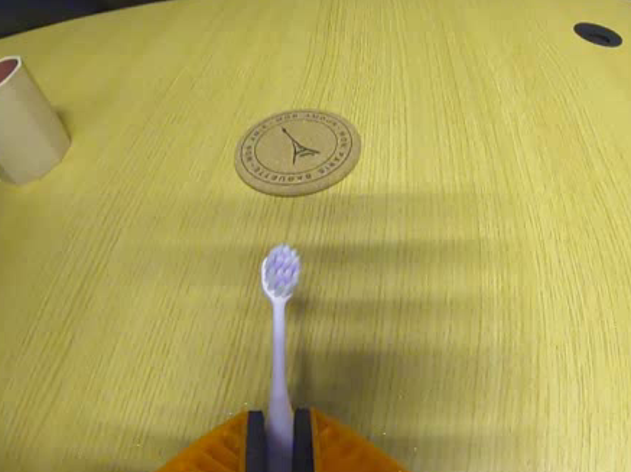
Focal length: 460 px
teleop here, will the brown coaster at pixel 299,149 fit between the pads at 200 mm open? (Y/N)
Y

please estimate depth for the cup at pixel 5,120
333 mm

depth of the brown coaster at pixel 299,149
342 mm

How far is the brown coaster at pixel 299,149 to the cup at pixel 5,120?
242 mm

